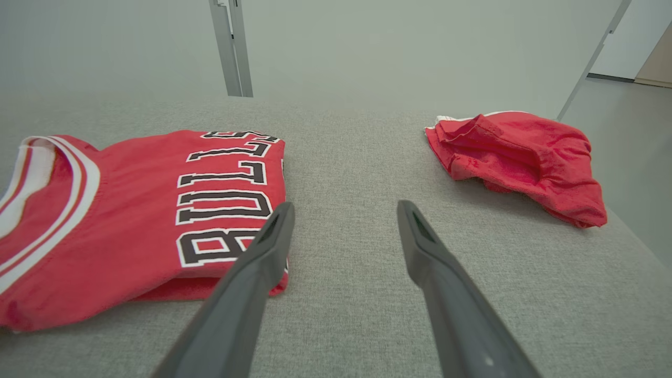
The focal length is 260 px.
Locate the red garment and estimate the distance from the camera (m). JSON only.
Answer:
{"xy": [520, 157], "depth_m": 0.239}

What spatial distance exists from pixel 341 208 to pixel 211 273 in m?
0.12

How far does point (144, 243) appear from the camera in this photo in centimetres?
15.5

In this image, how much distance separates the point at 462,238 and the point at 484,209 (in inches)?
2.01

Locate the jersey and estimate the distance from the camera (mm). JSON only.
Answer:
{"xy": [136, 210], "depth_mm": 173}

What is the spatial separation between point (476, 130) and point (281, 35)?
61.3 centimetres

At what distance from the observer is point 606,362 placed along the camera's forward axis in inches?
6.06

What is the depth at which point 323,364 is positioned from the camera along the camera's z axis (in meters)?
0.15

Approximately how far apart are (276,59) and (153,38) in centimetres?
32.8

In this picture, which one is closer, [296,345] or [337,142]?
[296,345]

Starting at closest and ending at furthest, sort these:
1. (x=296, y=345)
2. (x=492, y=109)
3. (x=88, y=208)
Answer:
(x=296, y=345), (x=88, y=208), (x=492, y=109)

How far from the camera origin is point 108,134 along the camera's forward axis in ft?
0.98

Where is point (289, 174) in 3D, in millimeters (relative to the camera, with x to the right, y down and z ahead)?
(-46, -13, 260)

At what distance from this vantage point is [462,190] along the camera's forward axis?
0.863 ft

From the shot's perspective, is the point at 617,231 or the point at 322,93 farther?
the point at 322,93

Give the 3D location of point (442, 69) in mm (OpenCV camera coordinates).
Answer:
(298, -330, 715)

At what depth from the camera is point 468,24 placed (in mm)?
646

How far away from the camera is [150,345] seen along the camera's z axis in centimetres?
14.5

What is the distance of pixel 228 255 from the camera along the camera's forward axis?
15.0 cm
